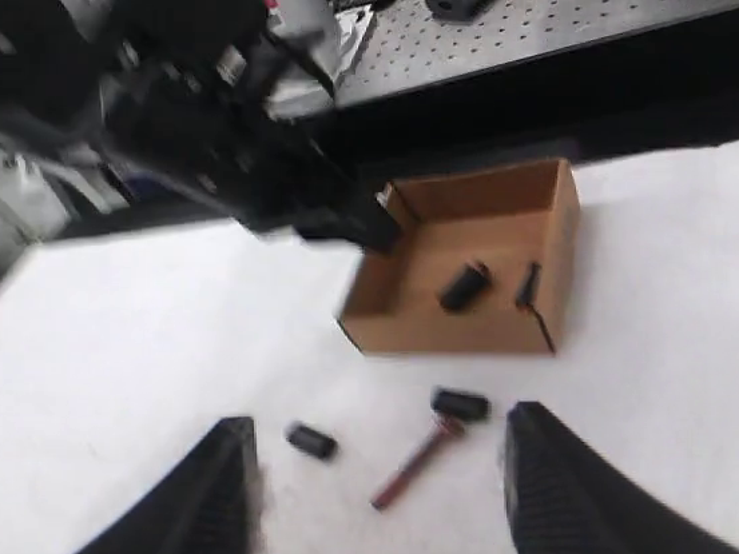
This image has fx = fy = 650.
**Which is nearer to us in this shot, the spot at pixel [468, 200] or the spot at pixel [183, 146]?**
The spot at pixel [183, 146]

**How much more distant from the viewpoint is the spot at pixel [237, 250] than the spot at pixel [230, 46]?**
0.324 metres

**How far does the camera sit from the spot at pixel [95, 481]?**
0.526 metres

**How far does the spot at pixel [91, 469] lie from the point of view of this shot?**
0.537 metres

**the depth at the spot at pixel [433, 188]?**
0.536 metres

